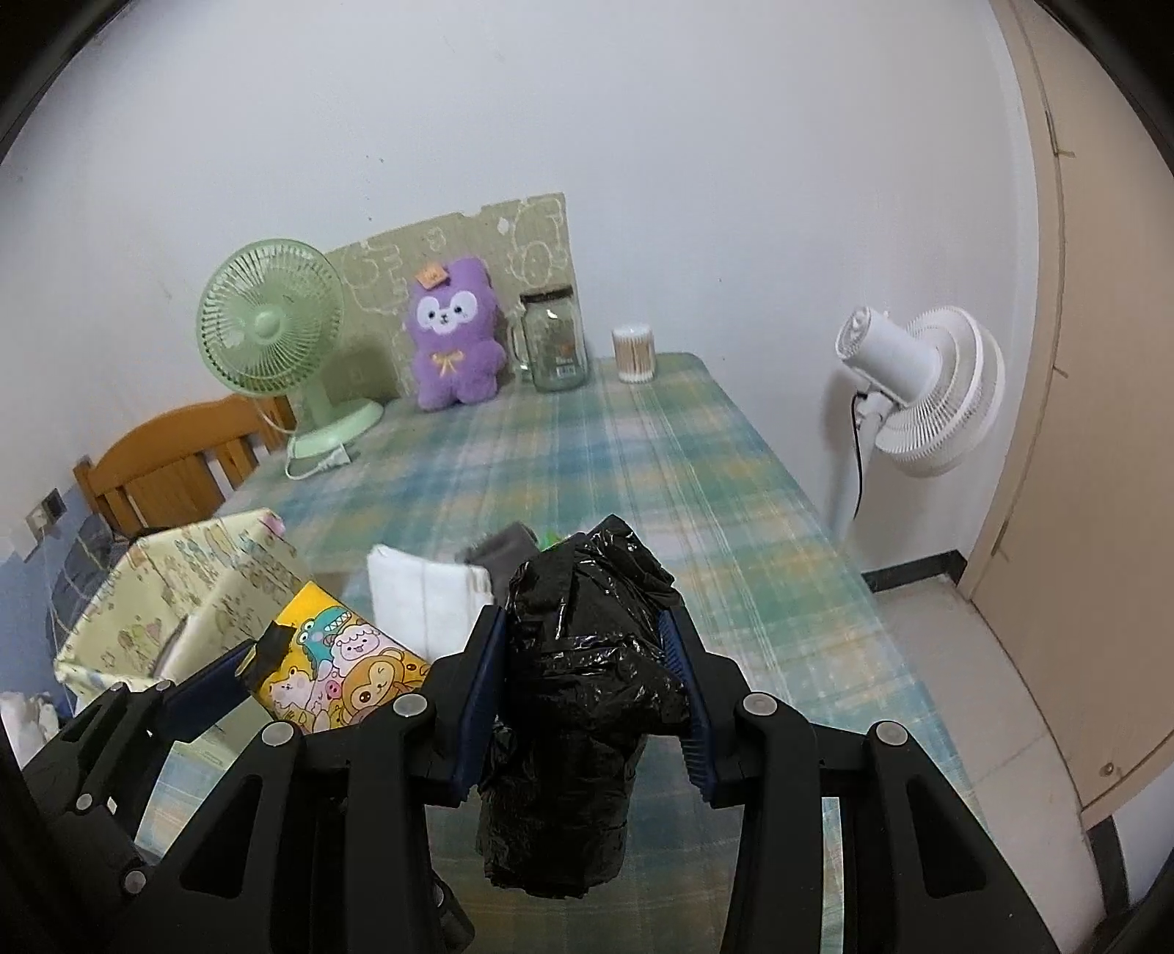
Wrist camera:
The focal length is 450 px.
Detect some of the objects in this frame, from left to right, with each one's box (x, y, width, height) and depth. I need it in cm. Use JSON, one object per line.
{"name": "green patterned board", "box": [145, 354, 829, 600], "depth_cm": 28.0}
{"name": "green fan", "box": [197, 238, 186, 221], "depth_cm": 42.8}
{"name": "green patterned board", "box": [323, 194, 252, 207], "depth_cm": 59.4}
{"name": "white cloth", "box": [368, 545, 125, 118], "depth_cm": 22.7}
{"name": "purple plush toy", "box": [406, 257, 100, 153], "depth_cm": 57.3}
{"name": "glass mason jar", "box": [509, 285, 79, 106], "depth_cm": 57.2}
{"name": "cotton swab container", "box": [612, 324, 43, 59], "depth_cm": 57.0}
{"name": "white fan", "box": [832, 307, 173, 233], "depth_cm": 49.6}

